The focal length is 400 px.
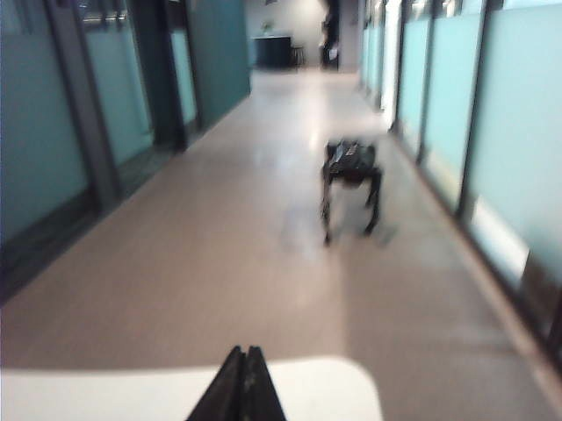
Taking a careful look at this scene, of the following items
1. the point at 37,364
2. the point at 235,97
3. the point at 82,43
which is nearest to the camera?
the point at 37,364

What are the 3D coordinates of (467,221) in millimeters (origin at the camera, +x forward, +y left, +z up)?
(2341, -1060, -71)

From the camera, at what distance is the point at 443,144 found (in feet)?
9.012

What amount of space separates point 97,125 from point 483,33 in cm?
236.3

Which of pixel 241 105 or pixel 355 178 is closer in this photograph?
pixel 355 178

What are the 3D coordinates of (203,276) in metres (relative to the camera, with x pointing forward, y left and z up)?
(2.007, 0.416, -0.339)

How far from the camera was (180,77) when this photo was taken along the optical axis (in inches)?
166.95

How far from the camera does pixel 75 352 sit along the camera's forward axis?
155.8cm

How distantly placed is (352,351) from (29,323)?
137.7cm

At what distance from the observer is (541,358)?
1418mm

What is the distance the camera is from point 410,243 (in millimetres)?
2229

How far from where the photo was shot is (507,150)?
1.809 meters

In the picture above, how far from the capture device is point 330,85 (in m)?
7.111

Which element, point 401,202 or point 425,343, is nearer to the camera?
point 425,343

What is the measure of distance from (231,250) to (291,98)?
15.342 ft

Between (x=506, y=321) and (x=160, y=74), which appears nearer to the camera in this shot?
(x=506, y=321)

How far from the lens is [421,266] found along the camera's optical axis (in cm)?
201.2

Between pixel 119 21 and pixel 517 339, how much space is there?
327.8 cm

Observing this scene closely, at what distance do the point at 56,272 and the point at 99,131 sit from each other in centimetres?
104.0

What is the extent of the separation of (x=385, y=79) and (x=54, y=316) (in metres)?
4.466

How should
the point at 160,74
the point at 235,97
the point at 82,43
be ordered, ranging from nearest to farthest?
the point at 82,43 → the point at 160,74 → the point at 235,97

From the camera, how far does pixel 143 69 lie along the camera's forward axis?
137.07 inches

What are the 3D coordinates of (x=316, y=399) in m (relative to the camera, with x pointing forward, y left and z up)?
(0.415, -0.032, -0.197)
